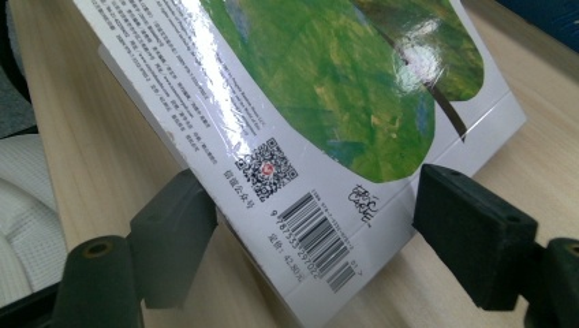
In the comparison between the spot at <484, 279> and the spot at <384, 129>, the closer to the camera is the spot at <484, 279>.
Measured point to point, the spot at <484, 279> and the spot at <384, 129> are 5.6 cm apart.
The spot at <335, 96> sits 10.0 cm from the camera.
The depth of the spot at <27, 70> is 16.5 cm.
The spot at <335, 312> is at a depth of 8.9 cm.
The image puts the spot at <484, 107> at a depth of 12.0 cm.
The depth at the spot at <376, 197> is 9.9 cm.
